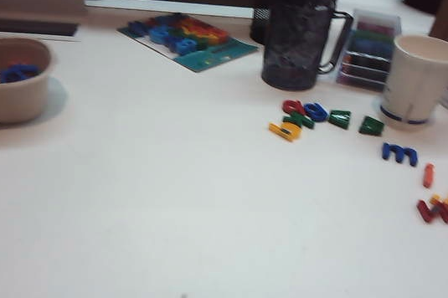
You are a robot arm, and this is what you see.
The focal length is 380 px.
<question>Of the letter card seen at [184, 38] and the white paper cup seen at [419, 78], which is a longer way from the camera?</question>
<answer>letter card</answer>
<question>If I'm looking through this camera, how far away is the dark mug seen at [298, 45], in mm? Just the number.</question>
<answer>439</answer>
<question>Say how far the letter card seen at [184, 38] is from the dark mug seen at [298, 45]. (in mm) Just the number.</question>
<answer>183</answer>
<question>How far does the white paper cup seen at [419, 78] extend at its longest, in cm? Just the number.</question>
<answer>9.6</answer>
